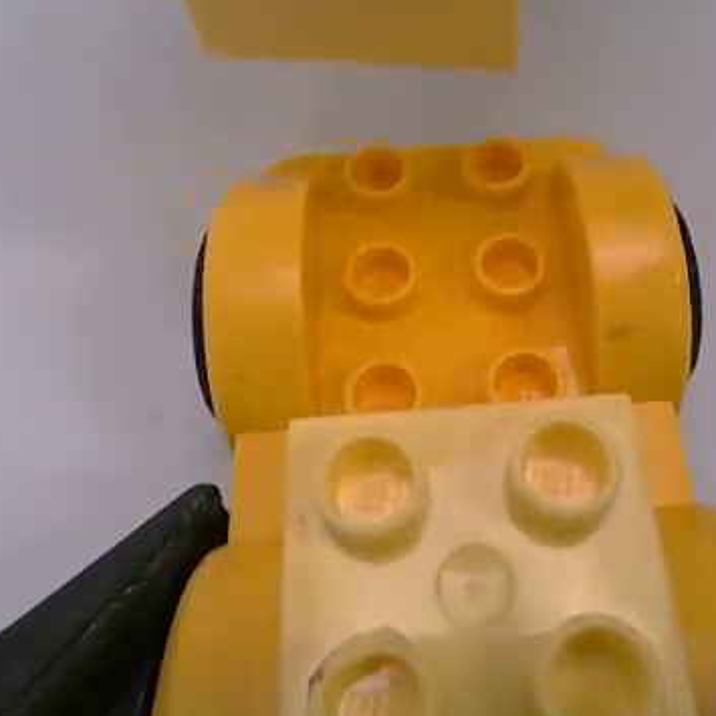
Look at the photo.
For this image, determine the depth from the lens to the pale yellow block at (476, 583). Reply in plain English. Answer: Roughly 66mm from the viewpoint.
